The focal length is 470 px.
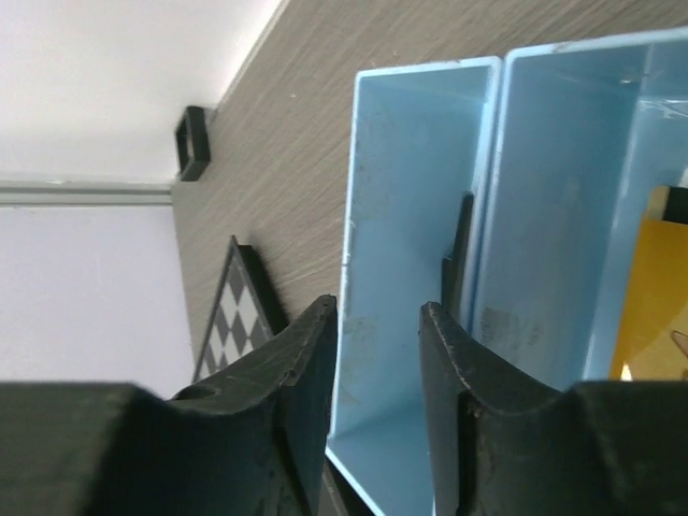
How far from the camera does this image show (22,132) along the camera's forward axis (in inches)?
22.44

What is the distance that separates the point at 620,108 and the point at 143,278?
73.2 cm

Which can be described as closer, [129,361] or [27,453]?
[27,453]

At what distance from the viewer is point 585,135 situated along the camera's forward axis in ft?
0.473

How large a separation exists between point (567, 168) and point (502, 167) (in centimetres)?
3.1

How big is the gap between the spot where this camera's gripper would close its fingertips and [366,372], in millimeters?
76

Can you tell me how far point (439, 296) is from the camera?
22.7cm

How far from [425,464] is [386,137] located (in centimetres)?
14.1

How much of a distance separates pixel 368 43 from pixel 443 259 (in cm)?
15.5

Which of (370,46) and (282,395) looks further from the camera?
(370,46)

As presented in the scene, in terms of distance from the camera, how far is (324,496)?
340mm

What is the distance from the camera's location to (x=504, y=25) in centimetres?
20.3

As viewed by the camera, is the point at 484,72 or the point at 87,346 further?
the point at 87,346

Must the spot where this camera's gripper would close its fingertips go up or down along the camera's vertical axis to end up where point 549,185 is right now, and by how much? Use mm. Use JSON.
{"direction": "up", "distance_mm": 40}

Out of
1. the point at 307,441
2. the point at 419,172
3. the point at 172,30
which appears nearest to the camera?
the point at 307,441

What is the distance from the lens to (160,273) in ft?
2.521

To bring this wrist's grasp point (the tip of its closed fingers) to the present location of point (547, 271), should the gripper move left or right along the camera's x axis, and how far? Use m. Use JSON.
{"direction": "right", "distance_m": 0.057}

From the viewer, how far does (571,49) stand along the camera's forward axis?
0.105m

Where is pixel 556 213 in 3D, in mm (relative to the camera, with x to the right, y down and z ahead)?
(69, -15, 146)

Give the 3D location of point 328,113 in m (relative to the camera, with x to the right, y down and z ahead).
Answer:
(-0.011, -0.104, 0.336)

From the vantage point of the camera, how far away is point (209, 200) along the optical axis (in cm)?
58.0

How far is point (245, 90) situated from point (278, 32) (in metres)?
0.083

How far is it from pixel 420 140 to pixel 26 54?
1.374 ft

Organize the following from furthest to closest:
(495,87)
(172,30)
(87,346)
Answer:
1. (87,346)
2. (172,30)
3. (495,87)

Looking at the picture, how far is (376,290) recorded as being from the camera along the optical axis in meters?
0.207

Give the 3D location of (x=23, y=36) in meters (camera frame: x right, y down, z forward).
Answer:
(-0.270, -0.188, 0.417)

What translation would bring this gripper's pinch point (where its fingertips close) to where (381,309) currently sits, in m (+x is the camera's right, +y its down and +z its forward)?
(0.006, 0.006, 0.062)
